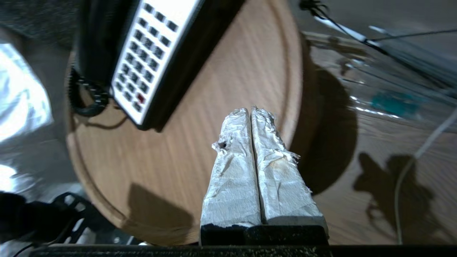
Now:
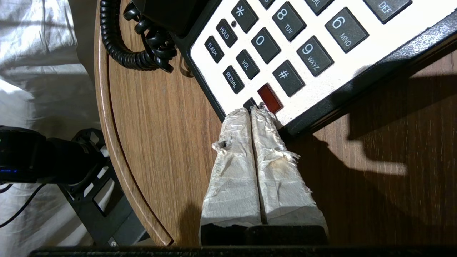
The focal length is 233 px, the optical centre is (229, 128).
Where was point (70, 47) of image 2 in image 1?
[47, 127]
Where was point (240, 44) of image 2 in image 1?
[127, 80]
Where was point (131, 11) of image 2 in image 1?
[81, 80]
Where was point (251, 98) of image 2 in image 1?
[136, 100]
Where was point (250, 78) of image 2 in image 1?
[133, 92]
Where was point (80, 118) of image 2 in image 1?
[56, 187]
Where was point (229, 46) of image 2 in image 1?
[124, 82]
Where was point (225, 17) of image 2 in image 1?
[120, 72]
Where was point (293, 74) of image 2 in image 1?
[145, 84]
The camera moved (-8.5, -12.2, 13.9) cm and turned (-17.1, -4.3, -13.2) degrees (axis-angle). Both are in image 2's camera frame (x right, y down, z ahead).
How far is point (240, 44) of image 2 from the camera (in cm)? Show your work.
In image 1: (127, 80)
Lens distortion: small
Corrected for the turn = (127, 80) rotated by (17.1, 4.3, 13.2) degrees = (159, -20)
Shift in x = 159 - 240 = -81 px
Pixels from centre = 159 - 229 = -70 px
Depth = (focal length * move right - pixels from centre * move ahead) / shift = (233 * (-8.5) - (-70) * 13.9) / (-81) = (-1980.5 - (-973)) / (-81) = -1007.5 / (-81) = 12.4 cm
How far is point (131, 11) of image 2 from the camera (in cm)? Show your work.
In image 1: (81, 80)
Lens distortion: small
Corrected for the turn = (81, 80) rotated by (17.1, 4.3, 13.2) degrees = (111, -31)
Shift in y = -31 - 11 = -42 px
Pixels from centre = -31 - 128 = -159 px
Depth = (focal length * move down - pixels from centre * move ahead) / shift = (233 * (-12.2) - (-159) * 13.9) / (-42) = (-2842.6 - (-2210.1)) / (-42) = -632.5 / (-42) = 15.1 cm
